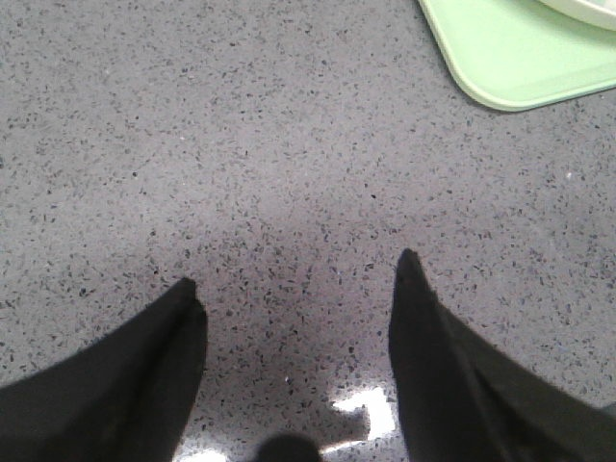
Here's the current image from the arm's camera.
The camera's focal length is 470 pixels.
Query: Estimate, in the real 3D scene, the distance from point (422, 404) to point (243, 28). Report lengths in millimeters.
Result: I'd say 238 millimetres.
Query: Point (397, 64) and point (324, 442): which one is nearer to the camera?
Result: Going with point (324, 442).
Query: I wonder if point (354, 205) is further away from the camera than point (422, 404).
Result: yep
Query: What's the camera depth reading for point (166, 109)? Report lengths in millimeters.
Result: Its depth is about 254 millimetres.
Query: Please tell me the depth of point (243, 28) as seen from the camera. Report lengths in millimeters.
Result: Maybe 275 millimetres.
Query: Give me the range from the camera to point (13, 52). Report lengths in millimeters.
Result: Approximately 258 millimetres.
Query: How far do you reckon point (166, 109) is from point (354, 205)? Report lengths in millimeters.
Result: About 113 millimetres apart.
